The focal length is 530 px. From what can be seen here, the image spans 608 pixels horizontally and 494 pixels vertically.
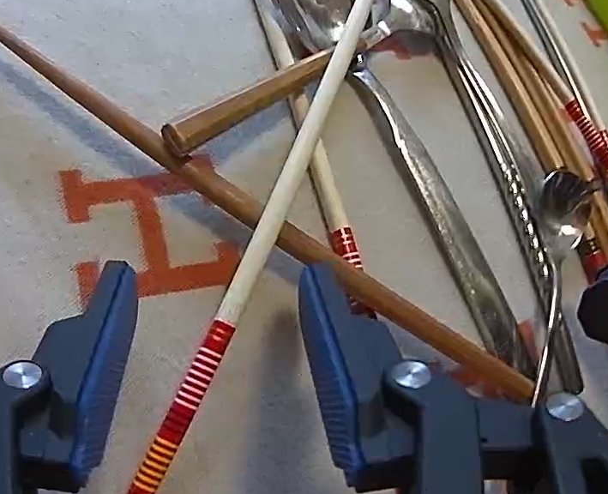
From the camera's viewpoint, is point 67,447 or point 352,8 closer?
point 67,447

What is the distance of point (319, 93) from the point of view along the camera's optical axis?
15.4 centimetres

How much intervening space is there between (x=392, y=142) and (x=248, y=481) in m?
0.115

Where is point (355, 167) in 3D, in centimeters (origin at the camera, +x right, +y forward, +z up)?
(1.7, 16.8, 2.5)

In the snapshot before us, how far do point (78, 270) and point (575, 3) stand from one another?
28.1 cm

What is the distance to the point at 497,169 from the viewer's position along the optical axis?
7.26 inches

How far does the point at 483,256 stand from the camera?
171 millimetres

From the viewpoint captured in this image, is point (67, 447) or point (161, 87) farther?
point (161, 87)

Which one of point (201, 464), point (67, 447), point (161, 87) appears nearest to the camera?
point (67, 447)

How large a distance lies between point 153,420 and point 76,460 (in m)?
0.060

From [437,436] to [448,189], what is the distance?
116 millimetres

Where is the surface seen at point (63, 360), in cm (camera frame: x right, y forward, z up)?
(-4.1, 8.5, -2.2)

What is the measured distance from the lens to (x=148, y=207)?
0.473 feet

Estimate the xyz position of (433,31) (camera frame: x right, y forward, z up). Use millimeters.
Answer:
(54, 193, 82)

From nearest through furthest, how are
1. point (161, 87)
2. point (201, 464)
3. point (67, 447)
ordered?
point (67, 447) → point (201, 464) → point (161, 87)

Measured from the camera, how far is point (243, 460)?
131 mm

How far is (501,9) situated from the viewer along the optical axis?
20.6 cm

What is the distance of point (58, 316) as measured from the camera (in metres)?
0.128

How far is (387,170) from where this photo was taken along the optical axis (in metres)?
0.171

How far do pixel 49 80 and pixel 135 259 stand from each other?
0.061 metres

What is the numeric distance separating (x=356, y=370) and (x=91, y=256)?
3.23 inches

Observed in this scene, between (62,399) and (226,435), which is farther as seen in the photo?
(226,435)

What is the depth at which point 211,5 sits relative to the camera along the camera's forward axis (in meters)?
0.173
